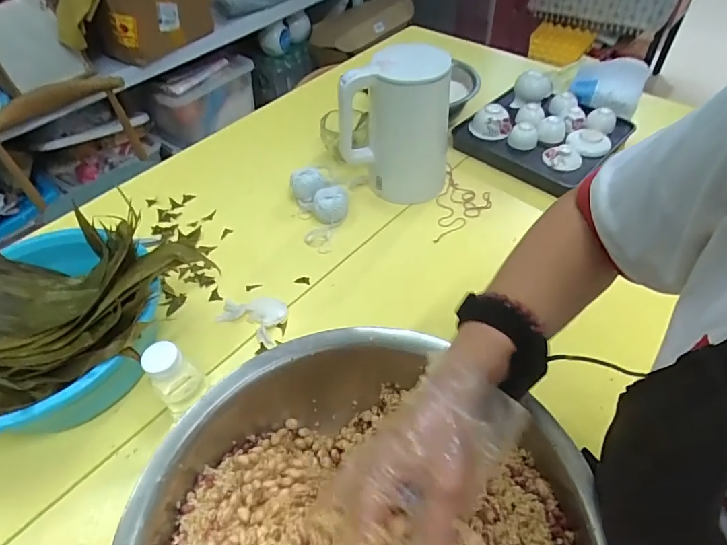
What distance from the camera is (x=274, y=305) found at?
0.682 m

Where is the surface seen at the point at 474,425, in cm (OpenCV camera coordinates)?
(7.6, 10.5, 31.1)

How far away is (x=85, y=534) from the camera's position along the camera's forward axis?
0.518 metres

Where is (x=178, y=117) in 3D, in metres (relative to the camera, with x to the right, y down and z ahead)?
(-0.658, -0.551, 1.613)

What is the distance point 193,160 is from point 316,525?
2.567 feet

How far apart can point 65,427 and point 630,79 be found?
1.136 metres

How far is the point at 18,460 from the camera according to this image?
548 millimetres

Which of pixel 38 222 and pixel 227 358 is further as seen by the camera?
pixel 38 222

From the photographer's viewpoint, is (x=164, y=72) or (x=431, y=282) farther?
(x=164, y=72)

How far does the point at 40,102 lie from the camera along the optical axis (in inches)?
47.61

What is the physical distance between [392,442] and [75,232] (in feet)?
1.912

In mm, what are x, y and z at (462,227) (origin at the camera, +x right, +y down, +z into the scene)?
(170, -77, 781)

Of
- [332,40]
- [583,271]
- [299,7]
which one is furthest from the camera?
[332,40]

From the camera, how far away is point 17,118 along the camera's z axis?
3.961 ft

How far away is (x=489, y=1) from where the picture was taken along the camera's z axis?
1.705 meters

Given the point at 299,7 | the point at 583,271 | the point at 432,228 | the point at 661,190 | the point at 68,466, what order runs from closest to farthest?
1. the point at 661,190
2. the point at 583,271
3. the point at 68,466
4. the point at 432,228
5. the point at 299,7

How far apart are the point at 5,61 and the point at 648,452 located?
1.688 meters

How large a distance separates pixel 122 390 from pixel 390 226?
0.471 metres

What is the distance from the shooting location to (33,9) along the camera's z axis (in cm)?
128.5

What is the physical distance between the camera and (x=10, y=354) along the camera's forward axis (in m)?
0.533

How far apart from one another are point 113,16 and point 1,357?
1.141 metres

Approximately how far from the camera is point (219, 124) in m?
1.733

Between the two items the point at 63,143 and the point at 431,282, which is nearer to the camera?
the point at 431,282
